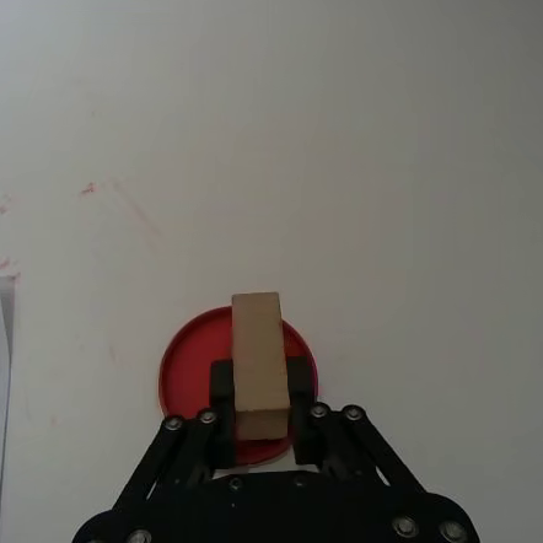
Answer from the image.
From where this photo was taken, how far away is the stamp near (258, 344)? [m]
0.166 m
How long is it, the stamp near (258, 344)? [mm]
50 mm
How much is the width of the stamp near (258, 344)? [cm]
1.7 cm
